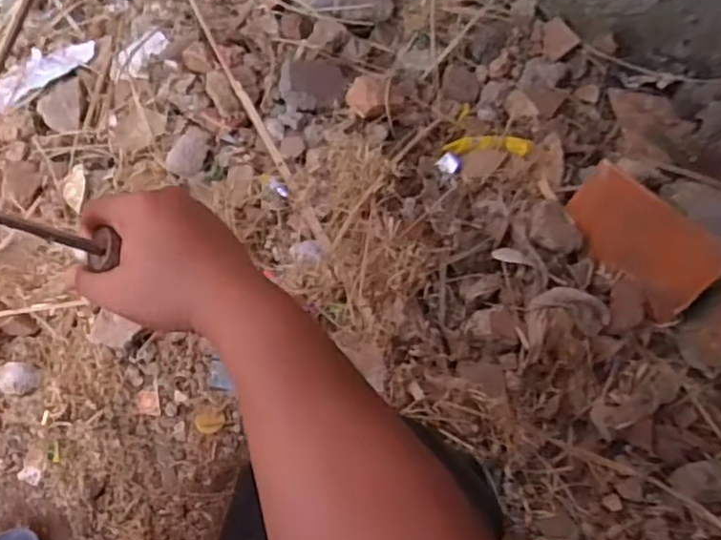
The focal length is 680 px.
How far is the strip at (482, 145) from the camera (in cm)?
101.5
